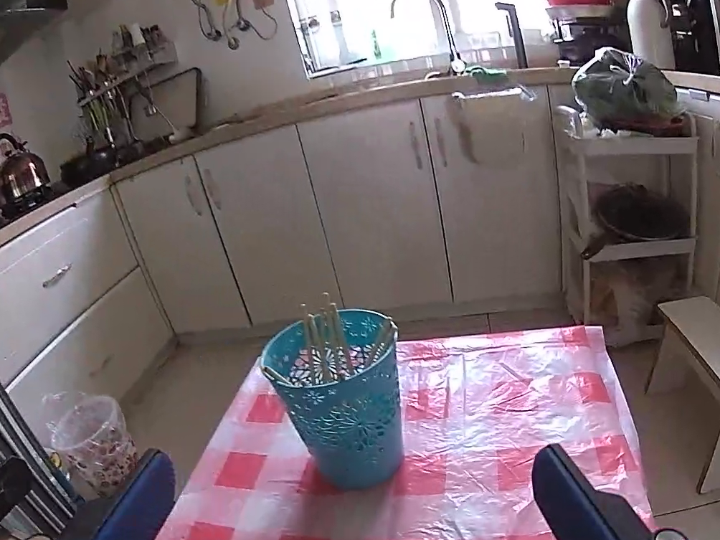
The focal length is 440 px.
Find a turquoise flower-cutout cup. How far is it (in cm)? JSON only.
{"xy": [339, 397], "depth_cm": 37.9}
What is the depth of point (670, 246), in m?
0.945
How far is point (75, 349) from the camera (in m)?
1.213
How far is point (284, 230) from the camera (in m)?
1.412
